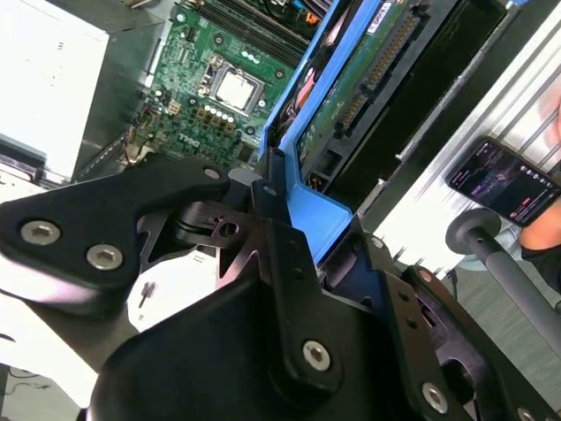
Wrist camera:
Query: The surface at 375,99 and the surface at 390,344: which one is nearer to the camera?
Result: It's the surface at 390,344.
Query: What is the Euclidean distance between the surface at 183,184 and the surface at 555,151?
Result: Roughly 22in.
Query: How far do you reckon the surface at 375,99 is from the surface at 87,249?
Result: It's about 4in.
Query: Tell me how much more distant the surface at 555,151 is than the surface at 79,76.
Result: About 8in further away.
